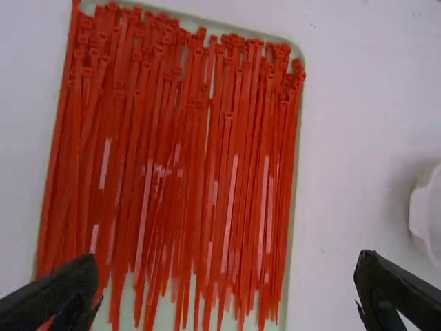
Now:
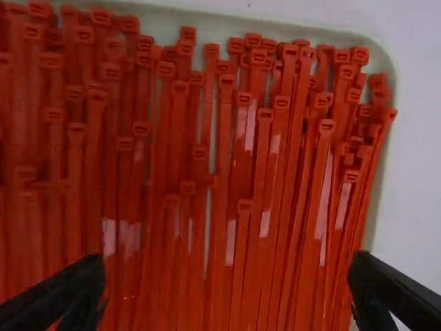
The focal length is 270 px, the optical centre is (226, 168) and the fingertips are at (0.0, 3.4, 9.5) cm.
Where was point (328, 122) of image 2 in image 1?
[271, 75]
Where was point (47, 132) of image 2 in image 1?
[132, 64]
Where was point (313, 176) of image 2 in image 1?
[265, 102]
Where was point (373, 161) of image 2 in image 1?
[295, 99]
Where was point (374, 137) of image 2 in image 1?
[295, 86]
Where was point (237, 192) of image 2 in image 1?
[224, 106]
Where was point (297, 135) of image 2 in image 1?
[256, 82]
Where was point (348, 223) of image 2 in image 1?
[285, 128]
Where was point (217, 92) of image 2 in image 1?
[215, 58]
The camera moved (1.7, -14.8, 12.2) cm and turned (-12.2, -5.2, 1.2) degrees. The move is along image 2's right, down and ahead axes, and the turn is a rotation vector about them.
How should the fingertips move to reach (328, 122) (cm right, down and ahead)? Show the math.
Match in image 1: (271, 75)
Lens distortion: small
Corrected for the turn = (271, 75) rotated by (12.2, 5.2, -1.2) degrees = (300, 0)
Disparity in y = 0 − 122 = -122 px
Pixels from centre = 0 − 168 = -168 px
Depth = (focal length × move down − pixels from centre × move ahead) ÷ disparity = (270 × (-14.8) − (-168) × 12.2) ÷ (-122) = (-3996 − (-2049.6)) ÷ (-122) = -1946.4 ÷ (-122) = 16.0 cm
Right of the camera = (x − centre x) × depth ÷ focal length = (328 − 226) × 16.0 ÷ 270 = 6.0 cm
Down from the camera = (y − centre y) × depth ÷ focal length = (122 − 168) × 16.0 ÷ 270 = -2.7 cm
Offset = (right, down, depth) − fingertips = (6.0, -2.7, 16.0) − (0.0, 3.4, 9.5) = (6.0, -6.1, 6.5) cm
Is that point where the fingertips would close? no
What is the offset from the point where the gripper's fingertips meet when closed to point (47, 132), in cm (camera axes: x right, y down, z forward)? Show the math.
Match in image 1: (132, 64)
Lens distortion: small
Corrected for the turn = (132, 64) rotated by (12.2, 5.2, -1.2) degrees = (147, -3)
Disparity in y = -3 − 132 = -135 px
Pixels from centre = -3 − 168 = -171 px
Depth = (focal length × move down − pixels from centre × move ahead) ÷ disparity = (270 × (-14.8) − (-171) × 12.2) ÷ (-135) = (-3996 − (-2086.2)) ÷ (-135) = -1909.8 ÷ (-135) = 14.1 cm
Right of the camera ≈ -9.5 cm
Down from the camera ≈ -1.9 cm
Offset = (right, down, depth) − fingertips = (-9.5, -1.9, 14.1) − (0.0, 3.4, 9.5) = (-9.5, -5.3, 4.6) cm
Is that point where the fingertips would close? no
